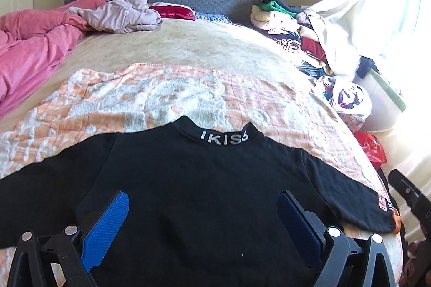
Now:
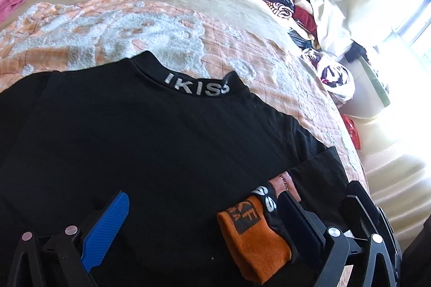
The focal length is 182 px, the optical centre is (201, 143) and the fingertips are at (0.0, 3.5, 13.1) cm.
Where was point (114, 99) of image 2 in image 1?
[167, 153]
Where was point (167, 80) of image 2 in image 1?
[202, 136]
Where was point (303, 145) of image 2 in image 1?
[313, 171]
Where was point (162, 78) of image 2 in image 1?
[198, 135]
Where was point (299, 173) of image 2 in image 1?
[310, 192]
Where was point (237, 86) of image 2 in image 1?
[254, 133]
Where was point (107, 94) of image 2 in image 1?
[162, 150]
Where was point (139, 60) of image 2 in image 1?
[180, 123]
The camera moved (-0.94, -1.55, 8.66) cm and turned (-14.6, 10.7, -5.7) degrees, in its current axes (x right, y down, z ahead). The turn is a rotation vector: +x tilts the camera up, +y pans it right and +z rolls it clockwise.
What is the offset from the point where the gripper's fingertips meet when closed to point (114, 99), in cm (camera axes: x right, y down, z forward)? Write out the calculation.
In image 1: (167, 153)
Lens distortion: too large to triangulate
Depth by eye ≈ 17.1 cm
Right of the camera ≈ -9.1 cm
Down from the camera ≈ -4.6 cm
Offset = (right, down, depth) − fingertips = (-9.1, -4.6, 17.1) − (0.0, 3.5, 13.1) = (-9.1, -8.1, 4.0) cm
Between the fingers? no
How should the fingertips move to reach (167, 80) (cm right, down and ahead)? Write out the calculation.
In image 1: (202, 136)
Lens distortion: small
Corrected for the turn = (202, 136) rotated by (14.6, -10.7, 5.7) degrees = (170, 86)
Shift in y = 86 − 80 = 6 px, too small to triangulate
Depth by eye ≈ 21.0 cm
Right of the camera ≈ -4.2 cm
Down from the camera ≈ -7.7 cm
Offset = (right, down, depth) − fingertips = (-4.2, -7.7, 21.0) − (0.0, 3.5, 13.1) = (-4.2, -11.2, 7.9) cm
Between the fingers? no
